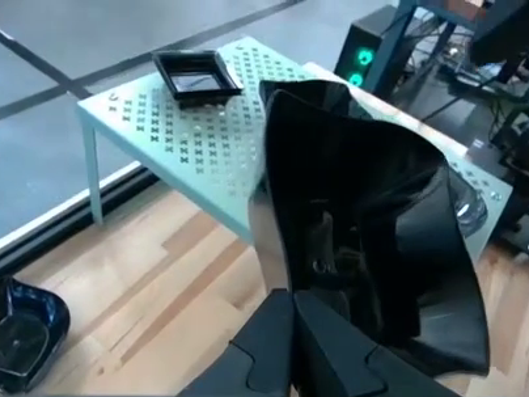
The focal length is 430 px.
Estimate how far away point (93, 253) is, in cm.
43.4
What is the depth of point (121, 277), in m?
0.424
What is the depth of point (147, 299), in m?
0.414
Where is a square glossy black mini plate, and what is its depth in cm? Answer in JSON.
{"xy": [200, 83], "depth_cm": 37.5}
